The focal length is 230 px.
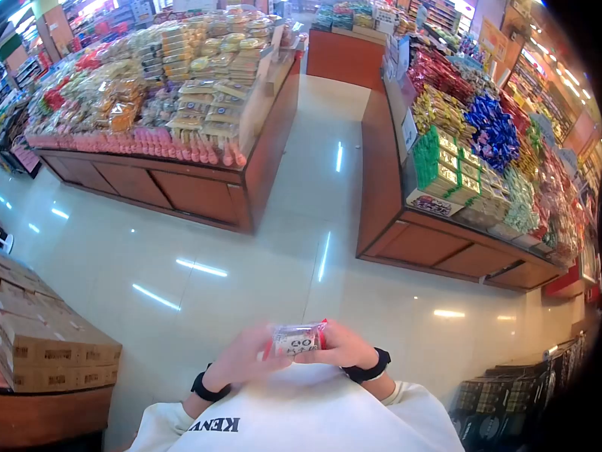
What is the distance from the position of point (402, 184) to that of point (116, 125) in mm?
1440

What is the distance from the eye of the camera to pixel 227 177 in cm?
102.1

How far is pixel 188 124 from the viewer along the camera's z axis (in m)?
0.767

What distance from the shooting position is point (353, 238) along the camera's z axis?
175.7 cm

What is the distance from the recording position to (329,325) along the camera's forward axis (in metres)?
0.298

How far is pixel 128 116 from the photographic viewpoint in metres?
0.764

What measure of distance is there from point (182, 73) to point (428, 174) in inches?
45.33

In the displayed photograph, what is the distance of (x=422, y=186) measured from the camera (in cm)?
86.9

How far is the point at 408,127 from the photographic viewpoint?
106.0 cm

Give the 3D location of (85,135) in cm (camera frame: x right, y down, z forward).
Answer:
(-123.5, -54.0, 83.0)

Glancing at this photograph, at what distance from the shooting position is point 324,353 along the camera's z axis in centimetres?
27.2

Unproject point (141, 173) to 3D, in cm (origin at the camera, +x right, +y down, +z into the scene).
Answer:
(-102.6, -34.8, 122.1)

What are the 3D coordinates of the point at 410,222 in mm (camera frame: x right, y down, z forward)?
(576, -13, 1110)

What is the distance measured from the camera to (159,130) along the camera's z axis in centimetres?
79.8

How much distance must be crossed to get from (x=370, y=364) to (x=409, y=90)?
53.09 inches
